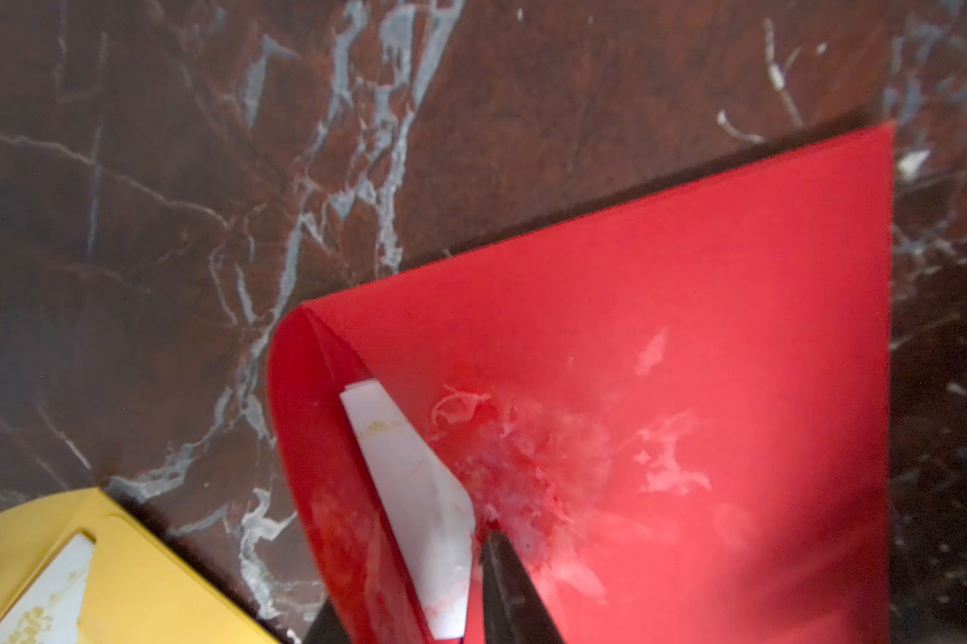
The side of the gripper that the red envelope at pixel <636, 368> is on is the right.
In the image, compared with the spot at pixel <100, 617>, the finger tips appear higher.
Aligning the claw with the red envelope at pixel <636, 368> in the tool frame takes 4.2 centimeters to the right and 4.6 centimeters up.
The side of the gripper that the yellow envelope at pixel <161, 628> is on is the left.
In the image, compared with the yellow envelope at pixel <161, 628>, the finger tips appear higher.
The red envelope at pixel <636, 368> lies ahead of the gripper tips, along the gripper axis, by 0.7 centimeters.
